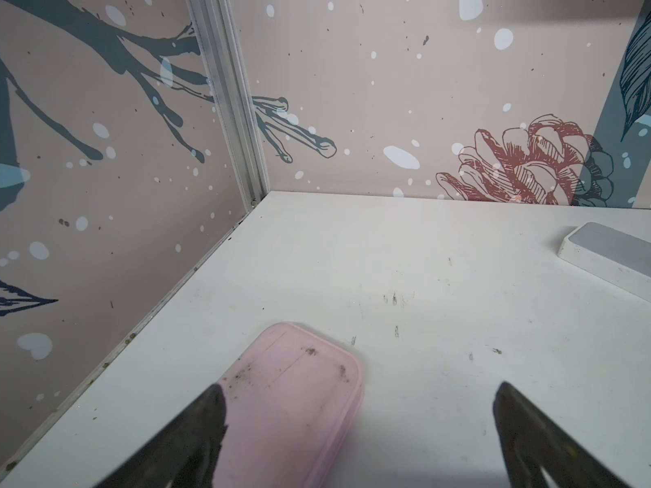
Is the white box at [645, 268] on the gripper's right or left side?
right
Quick check: fingertips to the white box at [645, 268], along the approach axis, how far? Use metres.
0.162 meters
